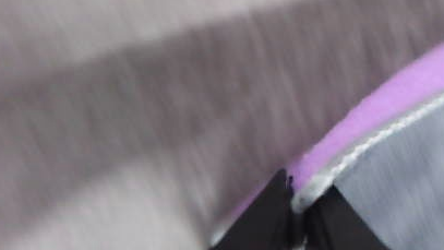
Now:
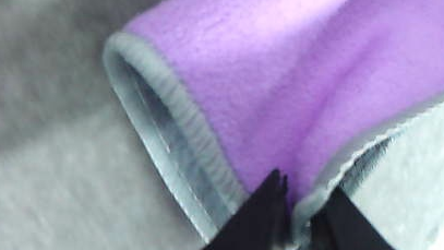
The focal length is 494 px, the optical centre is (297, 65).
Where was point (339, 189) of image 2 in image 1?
on the gripper
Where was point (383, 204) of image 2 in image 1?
out of view
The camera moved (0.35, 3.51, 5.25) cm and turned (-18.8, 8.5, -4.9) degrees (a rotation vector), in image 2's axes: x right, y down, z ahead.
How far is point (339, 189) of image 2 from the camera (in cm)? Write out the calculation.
Match in image 1: it moves with the camera, so can't triangulate
Depth by eye ≈ 11.1 cm
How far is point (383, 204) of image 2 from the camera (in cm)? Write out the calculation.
Match in image 1: out of view, so can't triangulate
Depth by eye ≈ 27.5 cm
